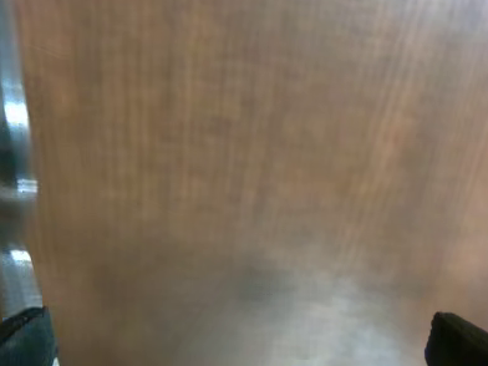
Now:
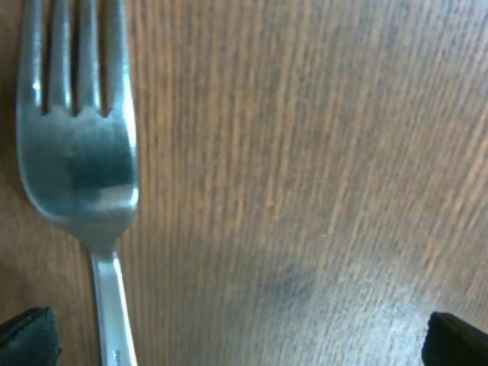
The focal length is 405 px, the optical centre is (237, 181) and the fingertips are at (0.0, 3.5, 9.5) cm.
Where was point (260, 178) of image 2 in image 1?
[165, 166]
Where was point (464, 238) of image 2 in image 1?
[374, 221]
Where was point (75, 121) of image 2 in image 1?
out of view
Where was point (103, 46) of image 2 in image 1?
out of view
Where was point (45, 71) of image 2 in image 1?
out of view
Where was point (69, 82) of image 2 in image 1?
out of view
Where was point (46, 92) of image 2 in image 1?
out of view
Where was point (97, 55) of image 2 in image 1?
out of view
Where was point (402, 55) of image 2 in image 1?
[298, 40]
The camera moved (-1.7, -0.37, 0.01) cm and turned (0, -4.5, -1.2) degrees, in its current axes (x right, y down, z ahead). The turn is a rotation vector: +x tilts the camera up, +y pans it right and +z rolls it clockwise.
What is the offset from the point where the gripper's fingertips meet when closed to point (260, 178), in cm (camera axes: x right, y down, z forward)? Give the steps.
Match in image 1: (165, 166)
Lens distortion: small
Without the rotation = (165, 166) rotated by (0, 4.5, 1.2) degrees = (198, 165)
Shift in x = 198 − 260 = -62 px
Pixels from centre = 198 − 237 = -39 px
Depth = (focal length × move right − pixels from centre × move ahead) / shift = (405 × (-1.7) − (-39) × 0.01) / (-62) = (-688.5 − (-0.39)) / (-62) = -688.11 / (-62) = 11.1 cm
Right of the camera = (x − centre x) × depth / focal length = (260 − 237) × 11.1 / 405 = 0.6 cm
Down from the camera = (y − centre y) × depth / focal length = (178 − 181) × 11.1 / 405 = -0.1 cm
From the fingertips = (right, down, depth) − fingertips = (0.6, -0.1, 11.1) − (0.0, 3.5, 9.5) = (0.6, -3.6, 1.6) cm
Would the fingertips close on that exact spot? no
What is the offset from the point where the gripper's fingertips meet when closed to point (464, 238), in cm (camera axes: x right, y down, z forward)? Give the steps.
Match in image 1: (374, 221)
Lens distortion: small
Without the rotation = (374, 221) rotated by (0, 4.5, 1.2) degrees = (410, 226)
Shift in x = 410 − 464 = -54 px
Pixels from centre = 410 − 237 = 173 px
Depth = (focal length × move right − pixels from centre × move ahead) / shift = (405 × (-1.7) − 173 × 0.01) / (-54) = (-688.5 − 1.73) / (-54) = -690.23 / (-54) = 12.8 cm
Right of the camera = (x − centre x) × depth / focal length = (464 − 237) × 12.8 / 405 = 7.2 cm
Down from the camera = (y − centre y) × depth / focal length = (238 − 181) × 12.8 / 405 = 1.8 cm
From the fingertips = (right, down, depth) − fingertips = (7.2, 1.8, 12.8) − (0.0, 3.5, 9.5) = (7.2, -1.7, 3.3) cm
Would the fingertips close on that exact spot? no
